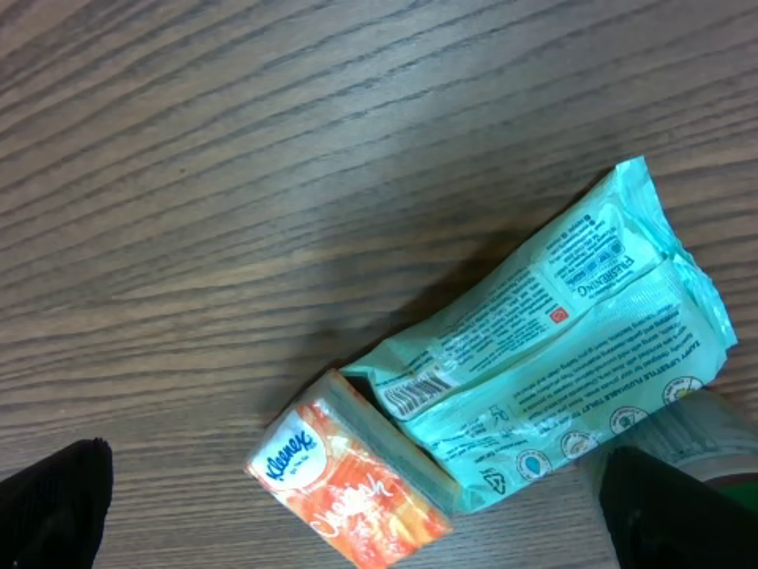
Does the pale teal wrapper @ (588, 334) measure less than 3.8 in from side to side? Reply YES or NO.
YES.
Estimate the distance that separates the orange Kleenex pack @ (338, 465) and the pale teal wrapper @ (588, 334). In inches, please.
The actual distance between the orange Kleenex pack @ (338, 465) and the pale teal wrapper @ (588, 334) is close to 4.0 in.
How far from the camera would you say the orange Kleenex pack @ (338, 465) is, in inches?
The camera is separated from the orange Kleenex pack @ (338, 465) by 7.6 in.
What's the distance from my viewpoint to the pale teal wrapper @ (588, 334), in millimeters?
From where the picture was taken, the pale teal wrapper @ (588, 334) is about 172 mm away.
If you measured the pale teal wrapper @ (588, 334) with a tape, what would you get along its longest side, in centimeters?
The estimate for the length of the pale teal wrapper @ (588, 334) is 11.3 cm.
